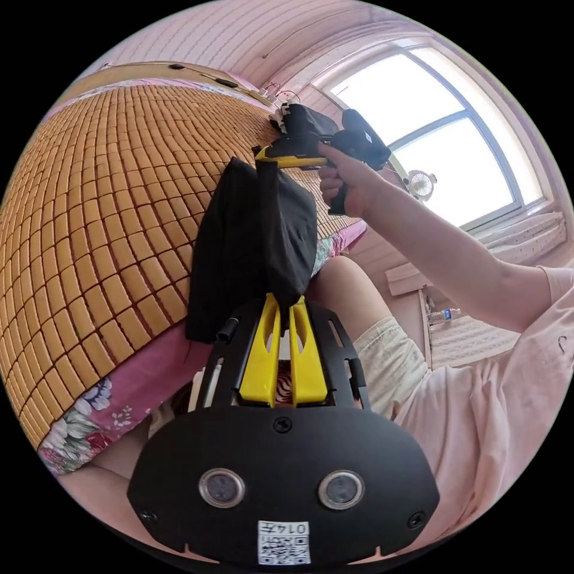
Which is more close to camera, the spot at pixel (320, 325) or the spot at pixel (334, 268)? Reply in plain English.
=> The spot at pixel (320, 325) is closer.
Compared with the spot at pixel (396, 159), is the spot at pixel (176, 223) farther from the camera?
=> no
How far from the spot at pixel (171, 386) is the spot at pixel (318, 430) in cm? Reply in plain English.
=> Best guess: 20.7cm.
Is the separation between the spot at pixel (171, 386) and the camera under 30cm?
=> yes
